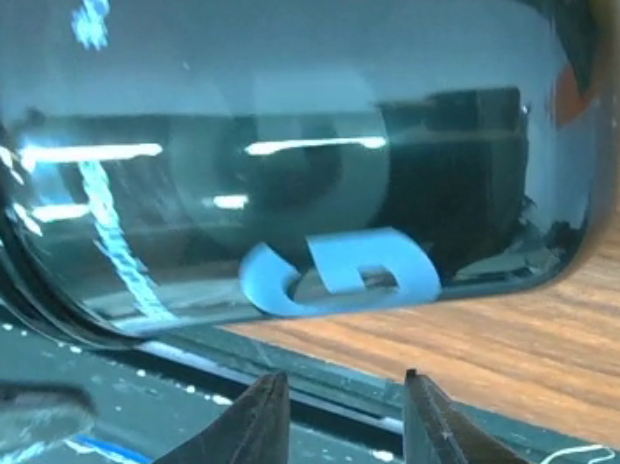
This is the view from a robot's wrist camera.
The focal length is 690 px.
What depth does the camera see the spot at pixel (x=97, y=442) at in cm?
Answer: 32.0 cm.
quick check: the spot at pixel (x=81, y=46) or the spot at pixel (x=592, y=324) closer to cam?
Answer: The spot at pixel (x=81, y=46).
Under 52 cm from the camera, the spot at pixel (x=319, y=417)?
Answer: Yes.
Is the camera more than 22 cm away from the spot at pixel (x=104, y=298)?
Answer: No.
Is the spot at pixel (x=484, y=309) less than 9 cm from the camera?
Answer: No.
